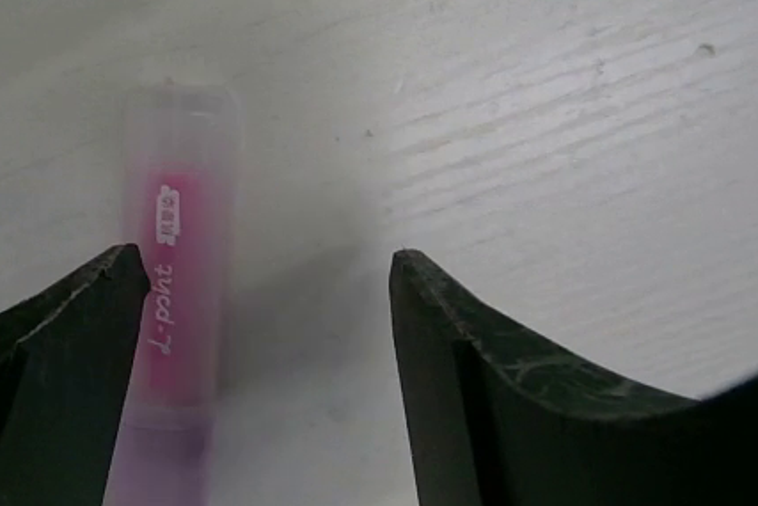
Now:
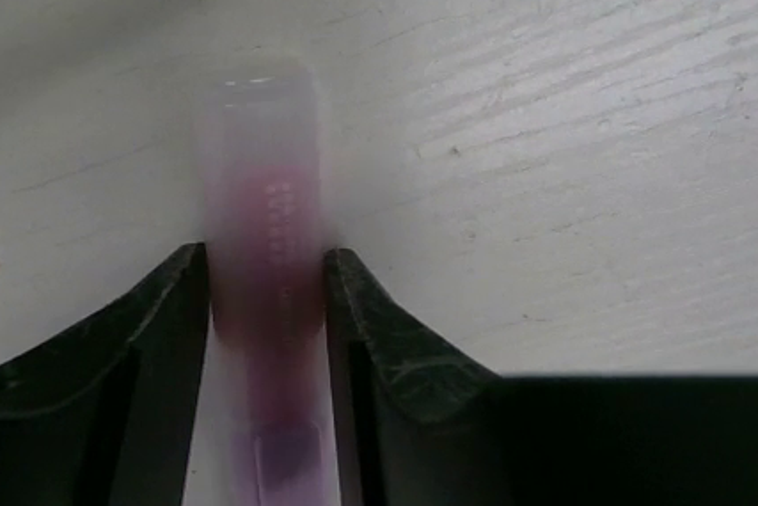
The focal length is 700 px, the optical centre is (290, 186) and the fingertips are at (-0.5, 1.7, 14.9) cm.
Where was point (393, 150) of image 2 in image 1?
[311, 136]
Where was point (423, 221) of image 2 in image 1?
[342, 199]
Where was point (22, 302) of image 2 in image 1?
out of view
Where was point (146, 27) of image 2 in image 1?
[89, 33]
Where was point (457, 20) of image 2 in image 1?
[363, 18]
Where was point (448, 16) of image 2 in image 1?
[356, 16]
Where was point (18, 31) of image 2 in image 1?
out of view
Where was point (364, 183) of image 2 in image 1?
[288, 167]
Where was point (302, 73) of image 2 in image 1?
[227, 73]
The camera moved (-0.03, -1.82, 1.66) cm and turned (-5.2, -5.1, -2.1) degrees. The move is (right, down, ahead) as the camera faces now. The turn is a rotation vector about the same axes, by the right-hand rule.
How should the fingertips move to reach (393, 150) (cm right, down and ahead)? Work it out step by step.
In image 1: (311, 136)
Lens distortion: small
Corrected for the turn = (311, 136) rotated by (5.2, 5.1, 2.1) degrees = (377, 73)
Disparity in y = 73 − 150 = -77 px
Pixels from centre = 73 − 186 = -113 px
Depth = (focal length × move down − pixels from centre × move ahead) / disparity = (700 × (-1.82) − (-113) × 1.66) / (-77) = (-1274 − (-187.58)) / (-77) = -1086.42 / (-77) = 14.1 cm
Right of the camera = (x − centre x) × depth / focal length = (393 − 290) × 14.1 / 700 = 2.1 cm
Down from the camera = (y − centre y) × depth / focal length = (150 − 186) × 14.1 / 700 = -0.7 cm
From the fingertips = (right, down, depth) − fingertips = (2.1, -0.7, 14.1) − (-0.5, 1.7, 14.9) = (2.6, -2.4, -0.8) cm
Between the fingers? no
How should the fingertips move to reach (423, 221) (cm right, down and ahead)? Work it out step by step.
In image 1: (342, 199)
Lens distortion: small
Corrected for the turn = (342, 199) rotated by (5.2, 5.1, 2.1) degrees = (406, 138)
Disparity in y = 138 − 221 = -83 px
Pixels from centre = 138 − 186 = -48 px
Depth = (focal length × move down − pixels from centre × move ahead) / disparity = (700 × (-1.82) − (-48) × 1.66) / (-83) = (-1274 − (-79.68)) / (-83) = -1194.32 / (-83) = 14.4 cm
Right of the camera = (x − centre x) × depth / focal length = (423 − 290) × 14.4 / 700 = 2.7 cm
Down from the camera = (y − centre y) × depth / focal length = (221 − 186) × 14.4 / 700 = 0.7 cm
From the fingertips = (right, down, depth) − fingertips = (2.7, 0.7, 14.4) − (-0.5, 1.7, 14.9) = (3.2, -1.0, -0.5) cm
Between the fingers? maybe
